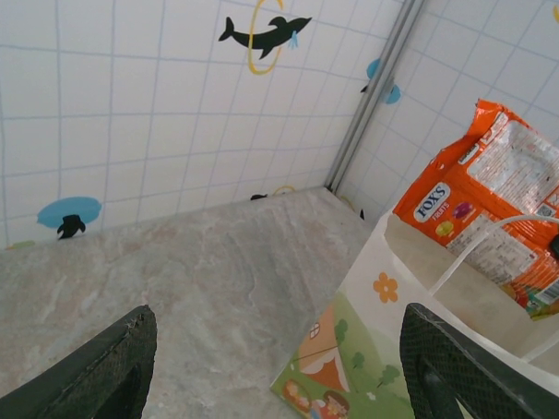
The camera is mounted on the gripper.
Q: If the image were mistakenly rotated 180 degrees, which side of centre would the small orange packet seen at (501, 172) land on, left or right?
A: left
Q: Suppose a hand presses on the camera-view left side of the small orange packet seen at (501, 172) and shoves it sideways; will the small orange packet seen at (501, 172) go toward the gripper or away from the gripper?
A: away from the gripper
